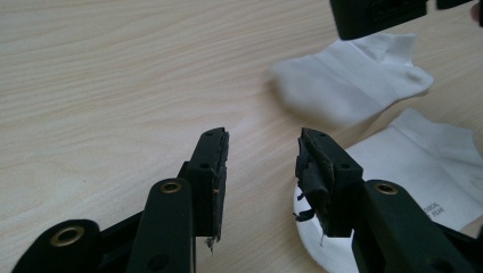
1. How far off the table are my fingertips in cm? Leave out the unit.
4.5
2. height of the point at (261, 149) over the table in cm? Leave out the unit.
0.0
